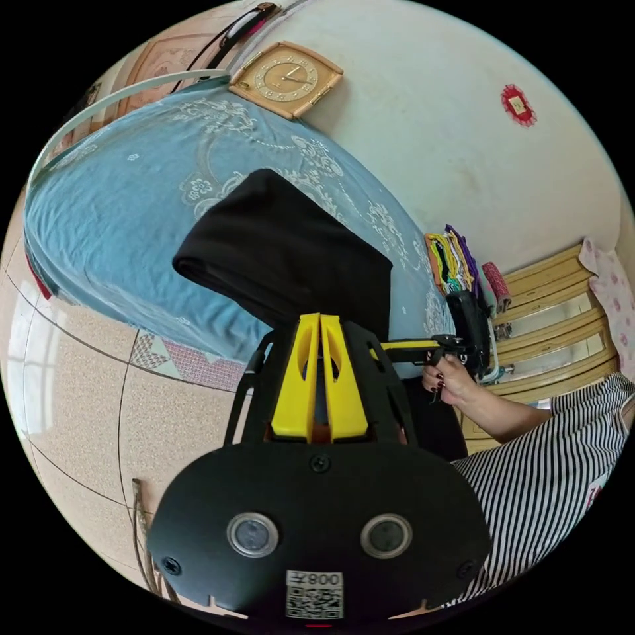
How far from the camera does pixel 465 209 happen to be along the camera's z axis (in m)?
1.268

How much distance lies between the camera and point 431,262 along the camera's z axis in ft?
4.747

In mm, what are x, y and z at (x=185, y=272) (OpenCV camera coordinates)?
(-210, -78, 241)

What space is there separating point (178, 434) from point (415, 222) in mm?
2581

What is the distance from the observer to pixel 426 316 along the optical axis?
1023 millimetres

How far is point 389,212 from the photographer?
3.688ft

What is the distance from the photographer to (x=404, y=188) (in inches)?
50.22

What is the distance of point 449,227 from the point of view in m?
1.289

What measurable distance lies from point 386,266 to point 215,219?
611mm

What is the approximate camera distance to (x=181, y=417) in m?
0.851

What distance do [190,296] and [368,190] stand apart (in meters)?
1.204

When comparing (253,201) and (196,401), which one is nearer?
(253,201)

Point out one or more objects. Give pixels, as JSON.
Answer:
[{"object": "black pants", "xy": [284, 258]}, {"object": "square clock", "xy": [288, 79]}, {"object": "blue bedspread", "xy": [119, 218]}]

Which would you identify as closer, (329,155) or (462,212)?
(329,155)

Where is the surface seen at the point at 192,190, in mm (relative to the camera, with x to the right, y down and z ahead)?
(-320, -331, 329)

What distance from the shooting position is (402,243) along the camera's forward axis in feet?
3.590

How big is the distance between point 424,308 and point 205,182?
1193 mm

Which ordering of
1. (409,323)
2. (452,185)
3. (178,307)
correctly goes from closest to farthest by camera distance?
1. (178,307)
2. (409,323)
3. (452,185)
